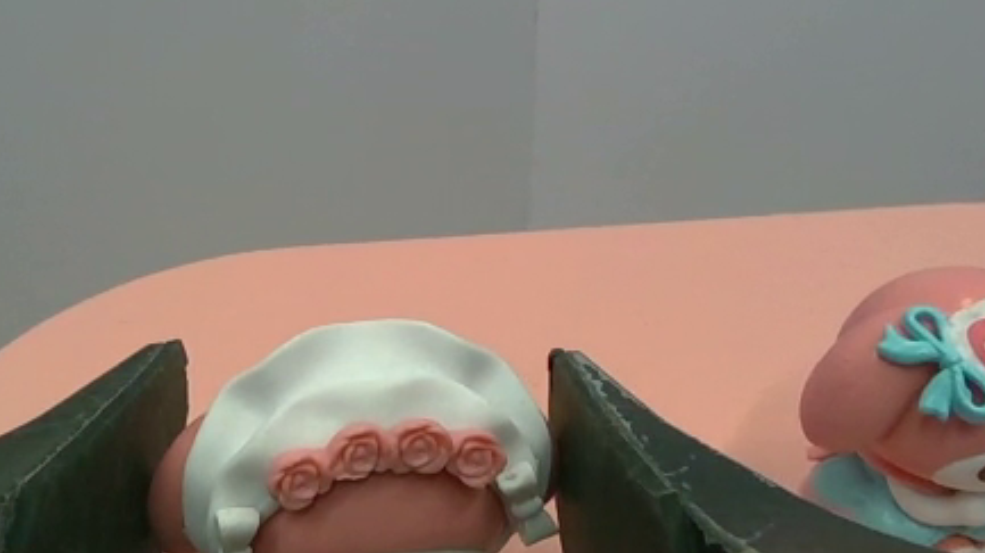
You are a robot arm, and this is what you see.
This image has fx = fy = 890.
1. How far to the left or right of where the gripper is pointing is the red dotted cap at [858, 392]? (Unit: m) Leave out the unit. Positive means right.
0.081
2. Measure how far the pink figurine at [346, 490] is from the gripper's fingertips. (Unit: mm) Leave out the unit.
36
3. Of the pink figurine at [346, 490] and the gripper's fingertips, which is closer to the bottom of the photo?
the pink figurine at [346, 490]
